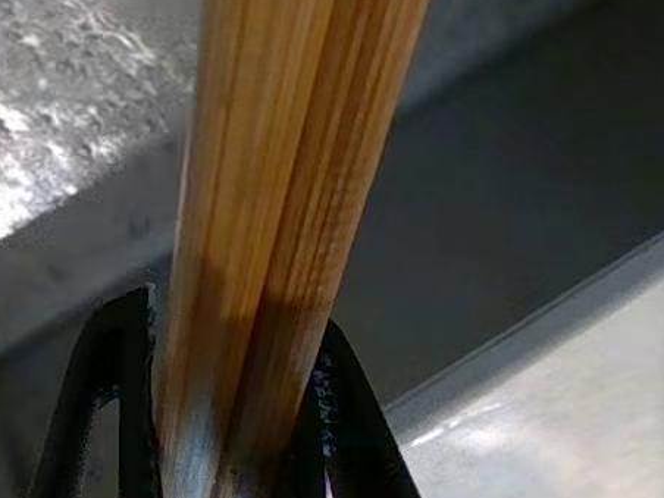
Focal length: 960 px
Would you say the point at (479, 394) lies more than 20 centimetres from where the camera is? Yep.
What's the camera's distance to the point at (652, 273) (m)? Roughly 0.358 metres.
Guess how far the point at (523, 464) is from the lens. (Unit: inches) Roughly 14.2 inches.
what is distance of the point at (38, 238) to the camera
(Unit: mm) Roughly 457 millimetres.
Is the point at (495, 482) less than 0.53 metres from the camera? Yep.
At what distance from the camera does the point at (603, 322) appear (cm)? Roughly 35.2 centimetres.
